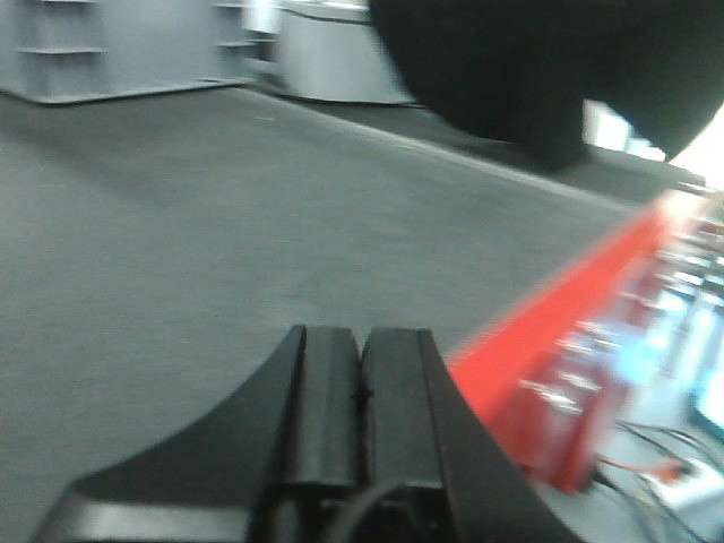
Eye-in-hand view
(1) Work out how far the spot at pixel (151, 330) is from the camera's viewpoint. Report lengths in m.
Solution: 0.347 m
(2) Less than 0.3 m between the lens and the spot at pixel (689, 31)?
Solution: nope
